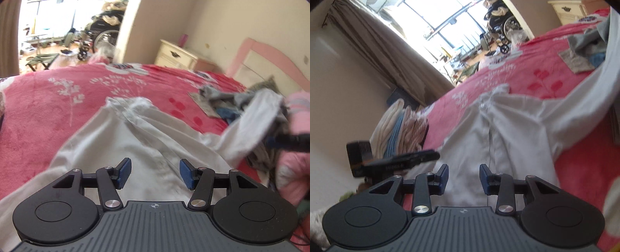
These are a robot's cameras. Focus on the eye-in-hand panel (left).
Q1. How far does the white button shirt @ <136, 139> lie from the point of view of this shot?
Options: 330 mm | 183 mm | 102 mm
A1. 330 mm

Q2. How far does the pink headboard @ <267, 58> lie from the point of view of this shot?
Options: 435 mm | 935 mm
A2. 935 mm

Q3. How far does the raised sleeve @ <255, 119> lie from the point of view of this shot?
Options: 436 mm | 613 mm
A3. 436 mm

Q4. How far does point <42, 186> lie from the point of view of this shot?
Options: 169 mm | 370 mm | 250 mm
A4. 169 mm

